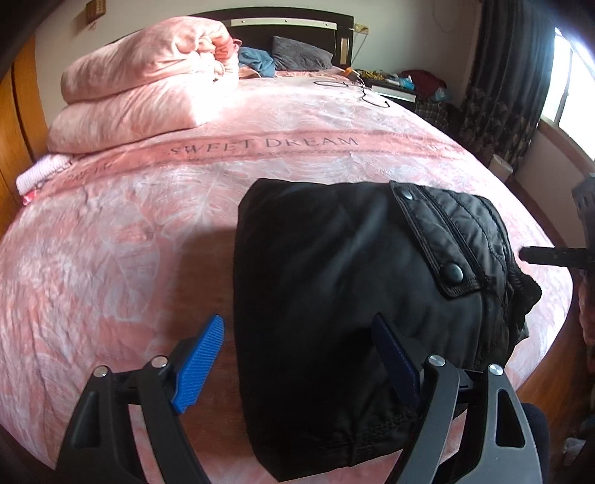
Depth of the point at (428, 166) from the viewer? 43.2 cm
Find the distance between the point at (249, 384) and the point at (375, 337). 7.5 cm
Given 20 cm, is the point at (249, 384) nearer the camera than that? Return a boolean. True
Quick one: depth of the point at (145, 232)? 26.2 cm
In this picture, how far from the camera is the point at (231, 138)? 44.5 cm
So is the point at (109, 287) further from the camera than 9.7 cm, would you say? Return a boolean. True
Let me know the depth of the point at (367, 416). 9.0 cm
